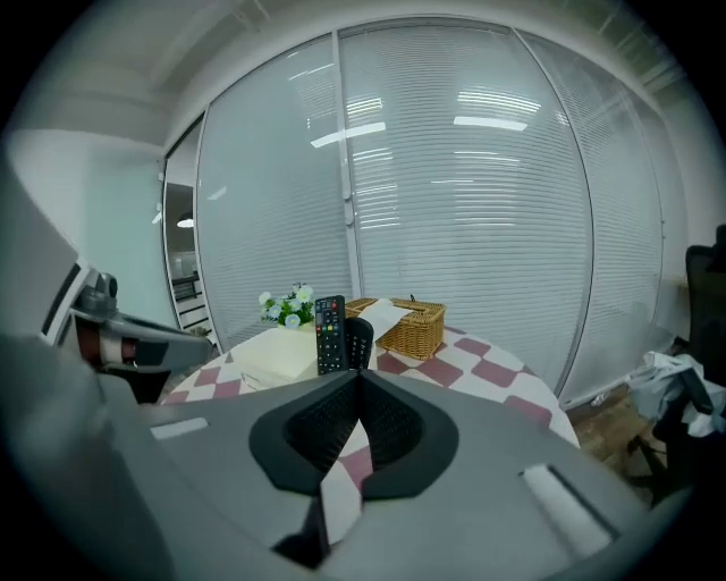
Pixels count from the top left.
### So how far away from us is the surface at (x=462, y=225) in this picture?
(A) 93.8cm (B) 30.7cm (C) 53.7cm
(C)

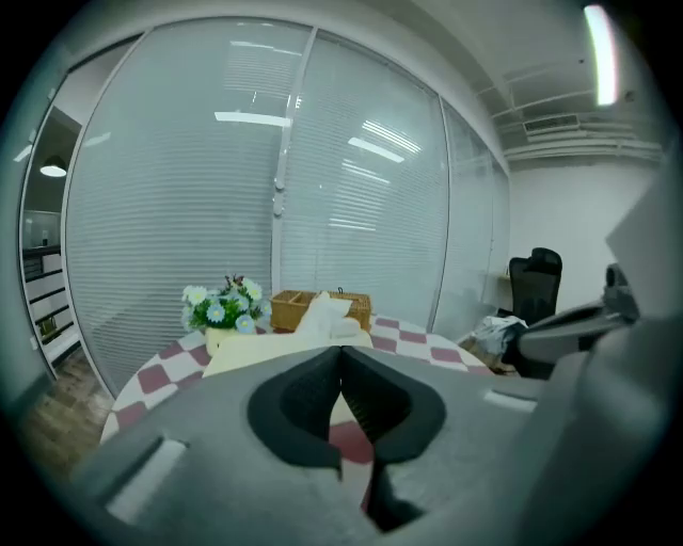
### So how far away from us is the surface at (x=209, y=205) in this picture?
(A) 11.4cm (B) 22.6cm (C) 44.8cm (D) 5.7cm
(C)

